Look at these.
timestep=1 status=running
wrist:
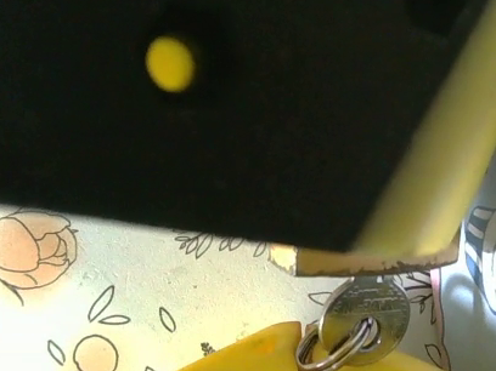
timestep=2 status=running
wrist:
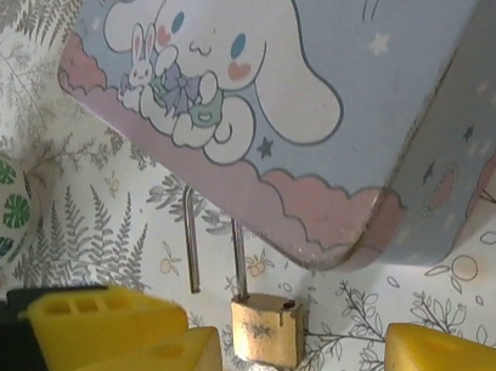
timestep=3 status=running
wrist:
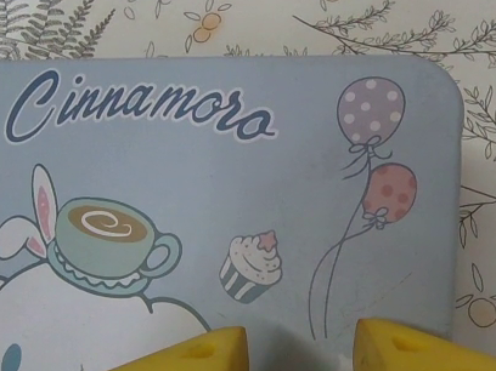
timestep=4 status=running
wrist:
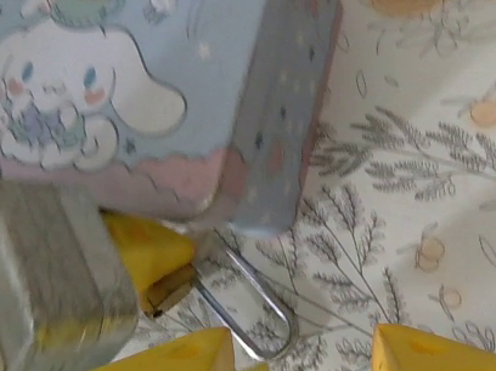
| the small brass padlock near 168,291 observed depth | 218 millimeters. |
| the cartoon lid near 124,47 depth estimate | 178 millimeters. |
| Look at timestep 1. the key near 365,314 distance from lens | 69 millimeters. |
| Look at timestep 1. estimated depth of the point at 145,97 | 24 millimeters. |
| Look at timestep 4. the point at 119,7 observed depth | 183 millimeters. |
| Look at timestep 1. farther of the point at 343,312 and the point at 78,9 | The point at 343,312. |
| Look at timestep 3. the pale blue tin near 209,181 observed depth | 115 millimeters. |
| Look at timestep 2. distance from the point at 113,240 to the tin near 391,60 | 232 millimeters. |
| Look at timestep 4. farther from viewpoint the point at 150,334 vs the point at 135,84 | The point at 150,334. |
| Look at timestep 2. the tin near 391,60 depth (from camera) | 111 millimeters. |
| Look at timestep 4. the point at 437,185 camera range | 189 millimeters. |
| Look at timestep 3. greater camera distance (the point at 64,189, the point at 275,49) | The point at 275,49. |
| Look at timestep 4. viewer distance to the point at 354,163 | 207 millimeters. |
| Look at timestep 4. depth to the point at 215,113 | 154 millimeters. |
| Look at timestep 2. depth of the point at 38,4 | 438 millimeters. |
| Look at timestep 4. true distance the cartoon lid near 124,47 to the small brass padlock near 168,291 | 106 millimeters. |
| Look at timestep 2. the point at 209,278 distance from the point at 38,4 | 332 millimeters. |
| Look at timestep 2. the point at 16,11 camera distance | 468 millimeters. |
